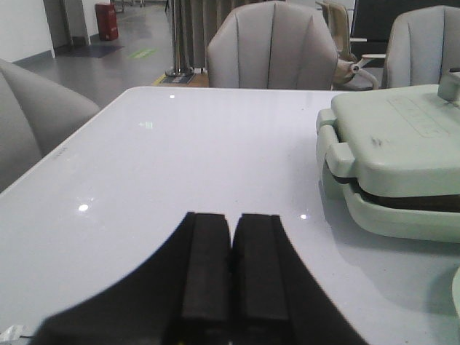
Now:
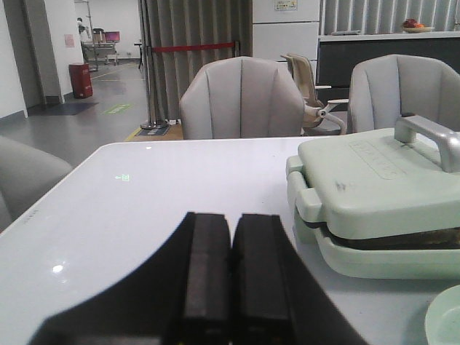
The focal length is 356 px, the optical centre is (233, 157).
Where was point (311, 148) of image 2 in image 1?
[345, 102]
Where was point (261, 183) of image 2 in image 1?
[288, 135]
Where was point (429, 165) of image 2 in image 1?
out of view
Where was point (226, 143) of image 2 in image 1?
[254, 93]
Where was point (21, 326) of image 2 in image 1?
[51, 256]
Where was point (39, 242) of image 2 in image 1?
[68, 179]
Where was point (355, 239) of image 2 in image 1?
[387, 196]
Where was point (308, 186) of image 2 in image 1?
[340, 141]
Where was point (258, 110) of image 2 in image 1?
[287, 60]
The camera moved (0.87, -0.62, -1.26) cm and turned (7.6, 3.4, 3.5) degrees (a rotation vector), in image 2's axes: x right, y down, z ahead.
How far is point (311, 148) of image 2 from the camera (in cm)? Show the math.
In image 1: (345, 102)
Lens distortion: small
Corrected for the turn = (345, 102) rotated by (-7.6, -3.4, -3.5) degrees = (319, 144)
Disparity in x = 319 − 311 = 8 px, too small to triangulate
Depth ≈ 53.3 cm
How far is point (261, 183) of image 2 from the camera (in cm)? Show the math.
In image 1: (288, 135)
Lens distortion: small
Corrected for the turn = (288, 135) rotated by (-7.6, -3.4, -3.5) degrees = (267, 180)
Disparity in x = 267 − 261 = 6 px, too small to triangulate
Depth ≈ 67.0 cm
